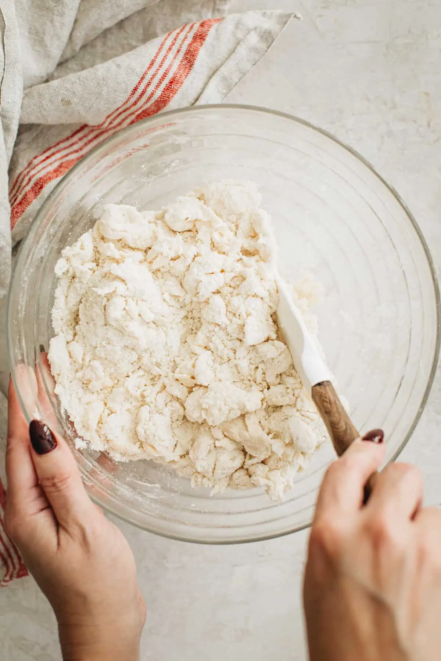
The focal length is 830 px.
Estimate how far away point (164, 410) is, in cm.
53.6
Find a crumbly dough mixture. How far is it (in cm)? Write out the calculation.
Pixel: (184, 342)
Opposite edges: (123, 205), (244, 488)
Size in pixels = √((244 − 123)² + (488 − 205)²) = 308 px
Real size ≈ 19.9 cm
Distance from the camera = focal length × real size ÷ size in pixels = 830 × 19.9 ÷ 308 = 53.6 cm
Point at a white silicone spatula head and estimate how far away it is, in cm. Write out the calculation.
Pixel: (299, 340)
Opposite edges: (276, 277), (316, 383)
Size in pixels = √((316 − 276)² + (383 − 277)²) = 113 px
Real size ≈ 6.9 cm
Distance from the camera = focal length × real size ÷ size in pixels = 830 × 6.9 ÷ 113 = 50.7 cm
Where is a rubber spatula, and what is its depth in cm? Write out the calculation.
Pixel: (315, 373)
Opposite edges: (278, 274), (367, 494)
Size in pixels = √((367 − 278)² + (494 − 274)²) = 237 px
Real size ≈ 14.4 cm
Distance from the camera = focal length × real size ÷ size in pixels = 830 × 14.4 ÷ 237 = 50.4 cm
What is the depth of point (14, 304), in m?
0.551
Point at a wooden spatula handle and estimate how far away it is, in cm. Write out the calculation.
Pixel: (338, 423)
Opposite edges: (318, 383), (369, 494)
Size in pixels = √((369 − 318)² + (494 − 383)²) = 122 px
Real size ≈ 7.2 cm
Distance from the camera = focal length × real size ÷ size in pixels = 830 × 7.2 ÷ 122 = 49.0 cm
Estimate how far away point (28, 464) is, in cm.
52.1
